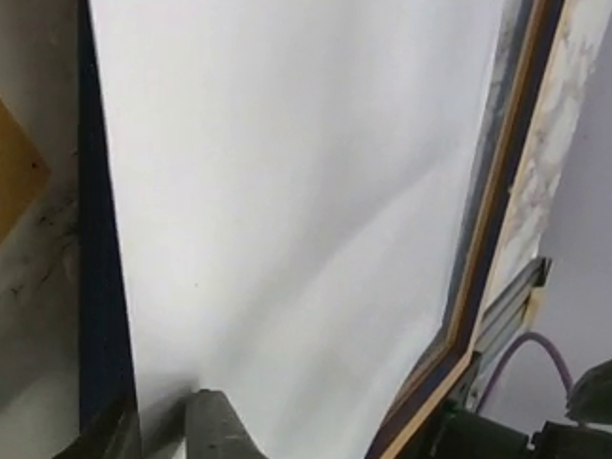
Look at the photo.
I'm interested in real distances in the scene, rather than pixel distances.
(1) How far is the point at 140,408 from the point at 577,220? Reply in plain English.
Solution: Taking depth into account, the point at 140,408 and the point at 577,220 are 67.2 centimetres apart.
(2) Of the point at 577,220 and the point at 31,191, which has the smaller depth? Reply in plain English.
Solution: Depth-wise, of the point at 577,220 and the point at 31,191, the nearer is the point at 31,191.
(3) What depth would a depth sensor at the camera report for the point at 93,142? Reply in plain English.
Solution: Relative to the camera, the point at 93,142 sits at a depth of 14.7 centimetres.
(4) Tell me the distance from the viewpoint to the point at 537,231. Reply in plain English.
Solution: The depth of the point at 537,231 is 70.1 centimetres.
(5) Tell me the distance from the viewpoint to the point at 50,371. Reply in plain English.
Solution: The distance from the camera to the point at 50,371 is 15.2 centimetres.
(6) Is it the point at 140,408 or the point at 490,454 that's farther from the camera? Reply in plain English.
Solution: Comparing the point at 490,454 and the point at 140,408, the more distant object is the point at 490,454.
